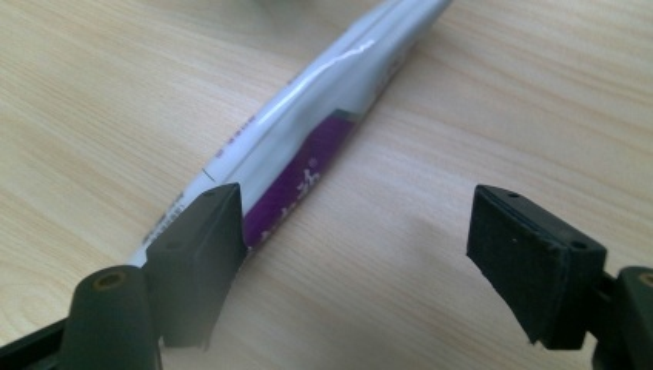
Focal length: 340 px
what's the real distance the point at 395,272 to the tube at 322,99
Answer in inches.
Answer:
2.9 inches
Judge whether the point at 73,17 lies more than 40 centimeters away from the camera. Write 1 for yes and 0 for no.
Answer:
0
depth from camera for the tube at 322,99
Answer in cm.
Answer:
12.2 centimeters
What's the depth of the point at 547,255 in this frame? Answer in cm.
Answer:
6.8 centimeters
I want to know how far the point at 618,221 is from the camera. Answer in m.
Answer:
0.132 meters
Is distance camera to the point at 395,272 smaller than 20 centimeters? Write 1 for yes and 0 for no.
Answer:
1
